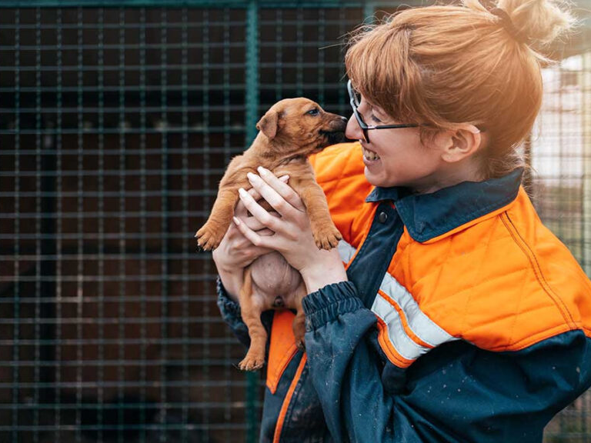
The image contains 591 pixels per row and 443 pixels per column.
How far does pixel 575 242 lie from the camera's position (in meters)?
3.47

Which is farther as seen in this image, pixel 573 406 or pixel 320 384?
pixel 573 406

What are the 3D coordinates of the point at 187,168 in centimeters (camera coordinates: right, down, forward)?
(-126, -62, 669)

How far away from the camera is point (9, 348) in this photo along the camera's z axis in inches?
215

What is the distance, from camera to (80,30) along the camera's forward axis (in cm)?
390

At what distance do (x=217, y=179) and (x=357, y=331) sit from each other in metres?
5.48

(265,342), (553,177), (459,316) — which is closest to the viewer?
(459,316)

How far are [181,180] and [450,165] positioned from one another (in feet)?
18.1

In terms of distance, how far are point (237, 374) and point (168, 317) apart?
1.07 metres

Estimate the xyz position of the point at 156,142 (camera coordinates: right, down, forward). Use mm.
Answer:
(-1581, -897, 6539)

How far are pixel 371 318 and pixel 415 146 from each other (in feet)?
1.34

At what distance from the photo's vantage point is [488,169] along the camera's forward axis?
1.48 meters

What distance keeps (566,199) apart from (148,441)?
399cm

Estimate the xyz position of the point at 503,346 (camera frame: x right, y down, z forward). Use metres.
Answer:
(0.42, 0.26, 1.20)

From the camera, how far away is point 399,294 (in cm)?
137

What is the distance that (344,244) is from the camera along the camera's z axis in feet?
5.50

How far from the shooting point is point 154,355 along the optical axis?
6.65m

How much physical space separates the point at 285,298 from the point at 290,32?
3.32 m

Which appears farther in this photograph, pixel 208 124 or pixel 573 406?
pixel 208 124

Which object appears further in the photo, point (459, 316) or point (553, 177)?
point (553, 177)

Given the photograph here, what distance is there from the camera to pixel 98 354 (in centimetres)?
657

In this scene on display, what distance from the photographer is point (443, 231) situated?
1.35 meters

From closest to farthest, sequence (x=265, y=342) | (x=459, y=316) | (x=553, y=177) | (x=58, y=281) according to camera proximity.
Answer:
(x=459, y=316) → (x=265, y=342) → (x=553, y=177) → (x=58, y=281)
